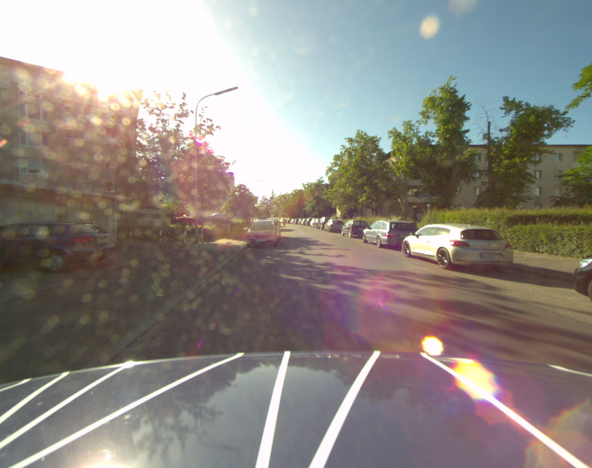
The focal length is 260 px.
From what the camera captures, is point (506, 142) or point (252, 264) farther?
point (506, 142)

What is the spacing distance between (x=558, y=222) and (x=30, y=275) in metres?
19.7

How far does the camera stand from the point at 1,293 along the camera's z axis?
570 cm

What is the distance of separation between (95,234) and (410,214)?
43216 millimetres

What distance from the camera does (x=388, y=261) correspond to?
10198 millimetres

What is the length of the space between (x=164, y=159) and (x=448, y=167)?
103ft

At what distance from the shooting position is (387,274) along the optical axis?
782 cm

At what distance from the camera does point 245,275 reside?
8.03m

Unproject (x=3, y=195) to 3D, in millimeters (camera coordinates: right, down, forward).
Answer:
(-10513, -1380, 9099)

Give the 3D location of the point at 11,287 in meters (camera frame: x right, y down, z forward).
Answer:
(-6.79, 1.26, 6.19)

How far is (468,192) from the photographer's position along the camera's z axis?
43446 mm

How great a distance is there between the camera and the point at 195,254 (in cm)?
1170

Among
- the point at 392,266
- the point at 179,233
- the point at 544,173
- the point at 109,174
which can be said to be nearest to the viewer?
the point at 392,266

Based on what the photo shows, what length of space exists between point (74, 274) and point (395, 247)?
41.3 ft

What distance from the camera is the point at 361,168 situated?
49500 millimetres

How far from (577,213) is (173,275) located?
16.8 meters

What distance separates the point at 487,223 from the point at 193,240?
16.6m

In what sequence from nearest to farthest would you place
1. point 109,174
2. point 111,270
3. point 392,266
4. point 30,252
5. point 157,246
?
point 30,252, point 111,270, point 392,266, point 157,246, point 109,174

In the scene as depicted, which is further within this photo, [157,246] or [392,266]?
[157,246]

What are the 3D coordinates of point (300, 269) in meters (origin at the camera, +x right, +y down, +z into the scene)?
(0.14, 1.13, 8.64)

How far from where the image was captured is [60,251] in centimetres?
692

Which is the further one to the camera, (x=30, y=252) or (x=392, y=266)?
(x=392, y=266)

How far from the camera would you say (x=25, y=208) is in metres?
10.1
